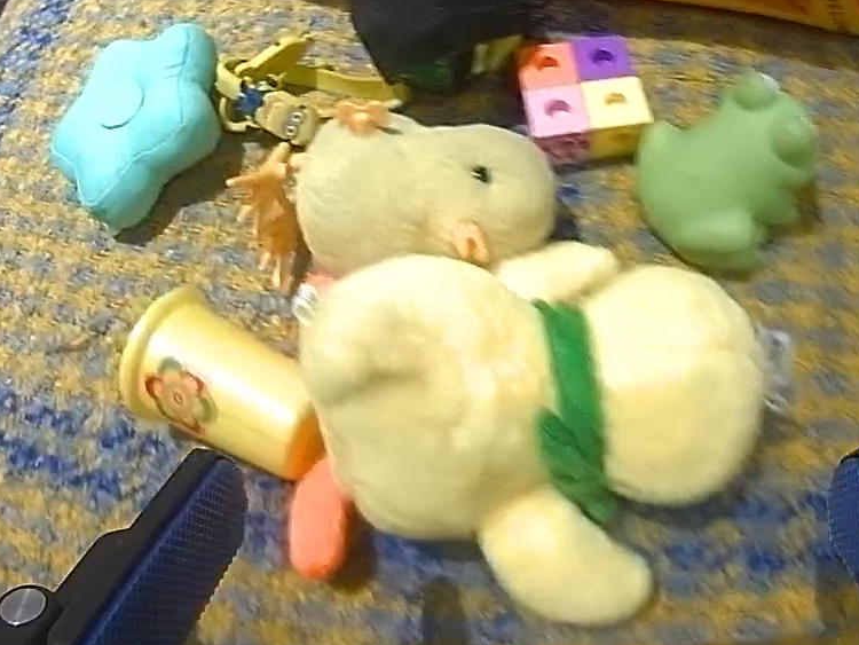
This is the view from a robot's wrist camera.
Query: Does the green frog toy have a width below 0.03 meters? Write 1 for yes and 0 for no.
Result: 0
Query: Keeping the beige plush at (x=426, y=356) where it is, which way must the green frog toy be moved to reach it, right or left?
Result: left
Query: Which vertical direction in the image is the beige plush from the green frog toy? Answer up or down.
Result: down
